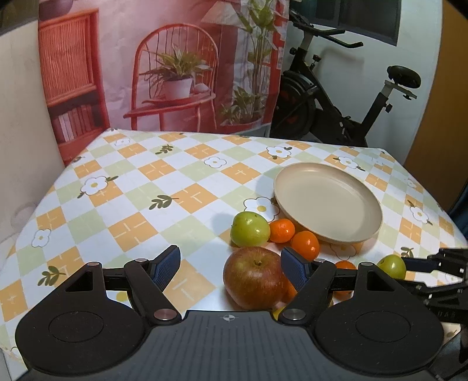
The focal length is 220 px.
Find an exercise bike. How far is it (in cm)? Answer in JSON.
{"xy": [298, 119], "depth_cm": 134.3}
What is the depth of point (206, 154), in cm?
44.6
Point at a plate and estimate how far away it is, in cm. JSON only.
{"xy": [325, 200], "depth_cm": 35.2}
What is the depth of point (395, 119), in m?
1.06
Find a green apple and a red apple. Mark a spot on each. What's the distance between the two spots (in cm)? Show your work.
Green apple: pixel (251, 229), depth ~ 25.0 cm
Red apple: pixel (254, 279), depth ~ 18.1 cm
Difference across the image ~ 3.5 cm
Depth difference = 25.0 - 18.1 = 6.9 cm
Distance = sqrt(difference across the image**2 + depth difference**2) = sqrt(3.5**2 + 6.9**2) = 7.7 cm
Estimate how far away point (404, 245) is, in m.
0.28
